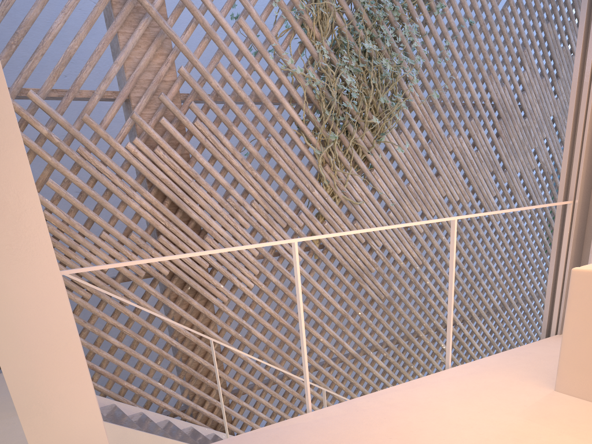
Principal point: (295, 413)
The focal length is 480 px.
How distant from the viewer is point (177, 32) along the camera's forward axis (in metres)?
3.40

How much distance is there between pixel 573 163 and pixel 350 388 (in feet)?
6.56

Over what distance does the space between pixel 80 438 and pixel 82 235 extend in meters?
1.54

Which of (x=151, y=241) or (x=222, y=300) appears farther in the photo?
(x=222, y=300)

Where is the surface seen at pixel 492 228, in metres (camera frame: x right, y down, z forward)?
(1.60, -1.51, 3.87)

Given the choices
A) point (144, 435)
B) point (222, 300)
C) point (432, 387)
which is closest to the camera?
point (432, 387)

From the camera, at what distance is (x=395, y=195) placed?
3116 millimetres

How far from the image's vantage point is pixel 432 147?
125 inches

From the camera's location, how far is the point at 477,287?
3.88 meters

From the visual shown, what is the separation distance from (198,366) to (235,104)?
1344 millimetres

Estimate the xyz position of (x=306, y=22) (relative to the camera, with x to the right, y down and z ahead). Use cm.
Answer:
(5, -202, 246)

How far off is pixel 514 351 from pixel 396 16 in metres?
2.33

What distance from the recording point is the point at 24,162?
0.83 m

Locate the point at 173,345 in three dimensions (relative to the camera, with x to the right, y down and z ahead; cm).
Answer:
(-65, -36, 253)

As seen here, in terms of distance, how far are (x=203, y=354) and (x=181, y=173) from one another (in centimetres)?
93

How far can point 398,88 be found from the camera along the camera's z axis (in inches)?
116

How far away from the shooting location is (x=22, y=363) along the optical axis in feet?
3.04

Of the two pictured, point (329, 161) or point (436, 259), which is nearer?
point (329, 161)

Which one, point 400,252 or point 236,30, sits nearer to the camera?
point 236,30

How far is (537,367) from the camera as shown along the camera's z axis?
62.1 inches

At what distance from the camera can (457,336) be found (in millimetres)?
3923

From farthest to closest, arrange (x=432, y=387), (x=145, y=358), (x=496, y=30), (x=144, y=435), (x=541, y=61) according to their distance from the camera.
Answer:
(x=541, y=61) → (x=496, y=30) → (x=145, y=358) → (x=144, y=435) → (x=432, y=387)

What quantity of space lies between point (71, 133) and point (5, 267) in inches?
59.9
